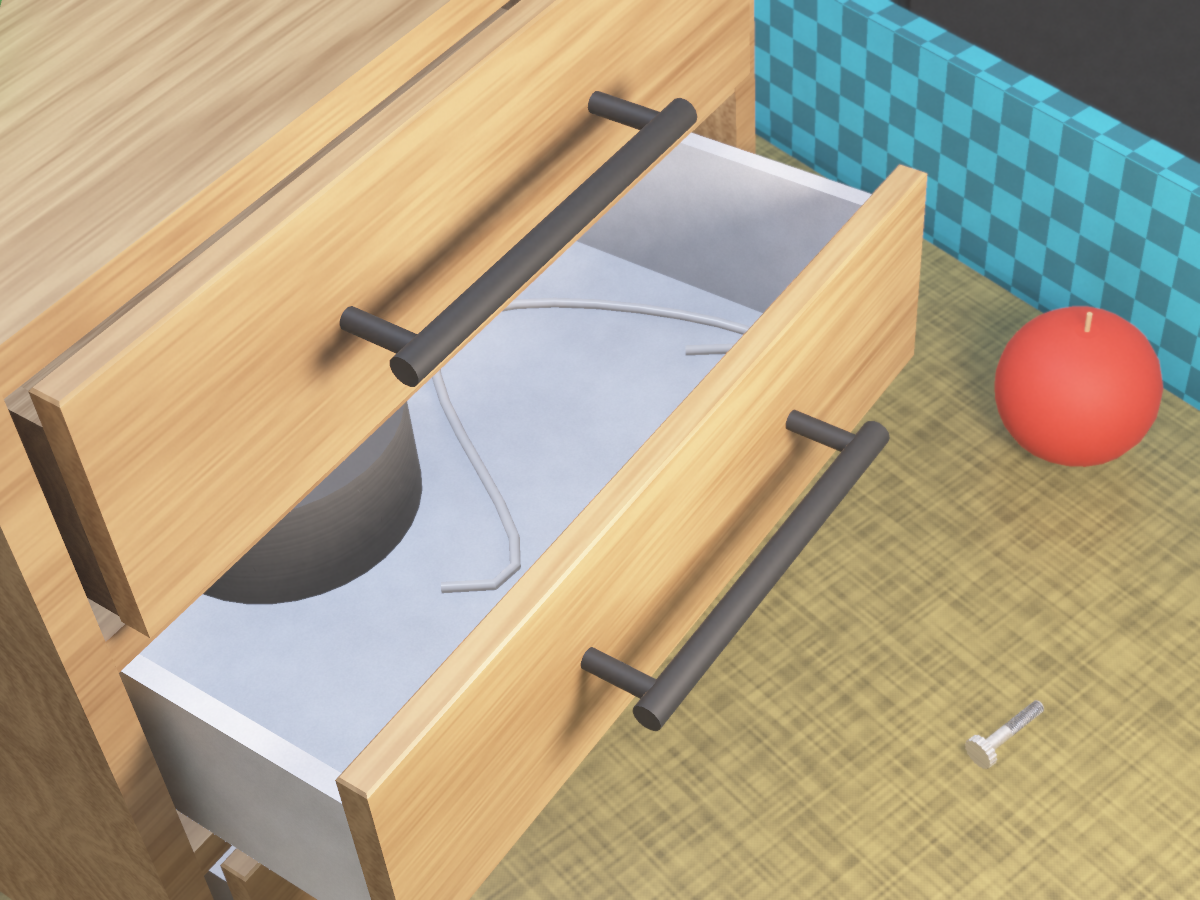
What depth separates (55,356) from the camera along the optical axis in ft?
1.520

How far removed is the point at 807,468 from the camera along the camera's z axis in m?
0.693

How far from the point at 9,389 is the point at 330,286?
108 millimetres

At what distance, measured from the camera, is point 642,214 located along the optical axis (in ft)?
2.550

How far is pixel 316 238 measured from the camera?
0.515 meters

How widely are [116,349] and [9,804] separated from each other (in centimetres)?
25.1

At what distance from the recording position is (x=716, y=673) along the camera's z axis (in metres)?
0.800

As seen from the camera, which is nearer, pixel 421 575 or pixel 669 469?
pixel 669 469

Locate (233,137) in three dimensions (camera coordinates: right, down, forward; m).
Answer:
(-0.103, -0.088, 0.503)

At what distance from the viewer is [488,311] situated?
0.540 metres

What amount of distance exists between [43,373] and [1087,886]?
44.4 centimetres

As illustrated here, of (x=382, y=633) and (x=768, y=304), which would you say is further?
(x=768, y=304)

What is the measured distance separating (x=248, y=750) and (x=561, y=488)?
20.6 centimetres

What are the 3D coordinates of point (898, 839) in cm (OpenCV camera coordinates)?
(12.2, 15.9, 73.4)

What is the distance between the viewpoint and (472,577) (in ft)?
2.220

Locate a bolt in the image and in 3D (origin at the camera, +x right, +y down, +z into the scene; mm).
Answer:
(989,745), at (162, 123, 747)

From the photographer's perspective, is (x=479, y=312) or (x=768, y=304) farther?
(x=768, y=304)

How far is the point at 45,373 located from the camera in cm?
60.4
